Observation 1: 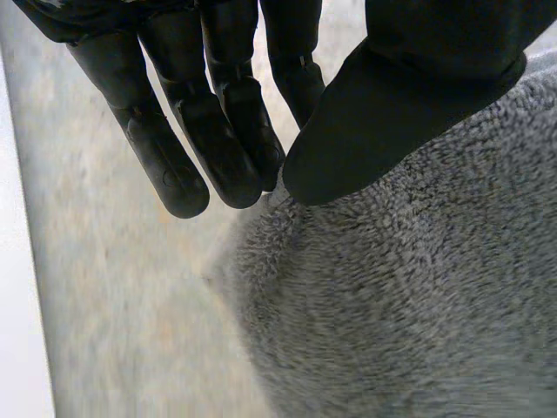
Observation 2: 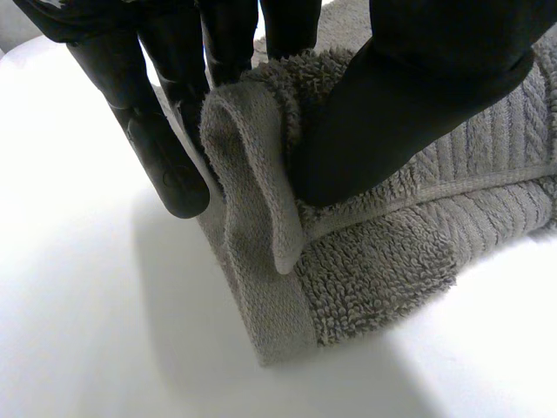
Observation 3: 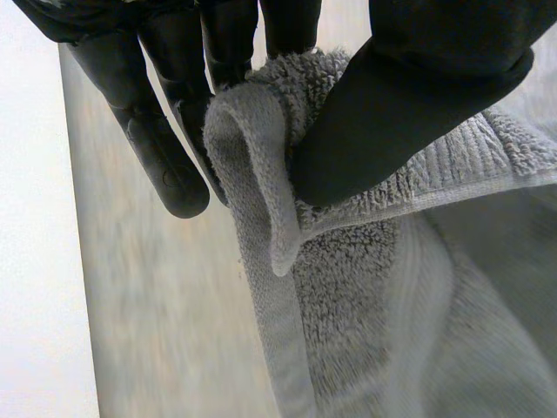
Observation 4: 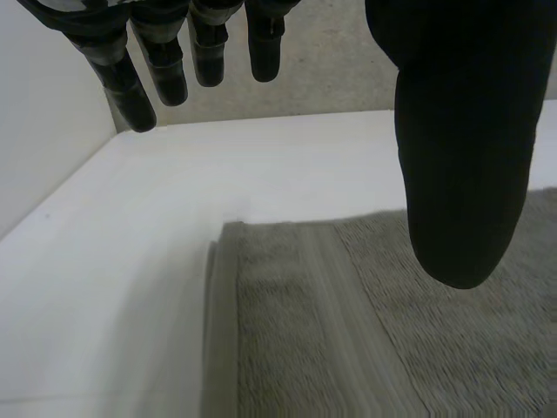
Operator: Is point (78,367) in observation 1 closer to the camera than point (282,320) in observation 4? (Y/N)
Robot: N
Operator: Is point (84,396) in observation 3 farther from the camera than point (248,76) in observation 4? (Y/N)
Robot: N
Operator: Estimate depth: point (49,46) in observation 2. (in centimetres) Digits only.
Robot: 50.9
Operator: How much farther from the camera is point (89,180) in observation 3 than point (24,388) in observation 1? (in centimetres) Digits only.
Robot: 11.3
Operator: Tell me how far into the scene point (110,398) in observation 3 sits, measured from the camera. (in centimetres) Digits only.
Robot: 53.3
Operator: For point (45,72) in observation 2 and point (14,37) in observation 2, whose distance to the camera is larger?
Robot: point (14,37) in observation 2
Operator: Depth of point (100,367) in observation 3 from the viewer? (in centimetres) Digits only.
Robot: 53.4
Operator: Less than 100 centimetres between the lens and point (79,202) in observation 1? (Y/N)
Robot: Y
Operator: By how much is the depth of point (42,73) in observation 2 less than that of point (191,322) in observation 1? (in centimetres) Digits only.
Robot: 9.3
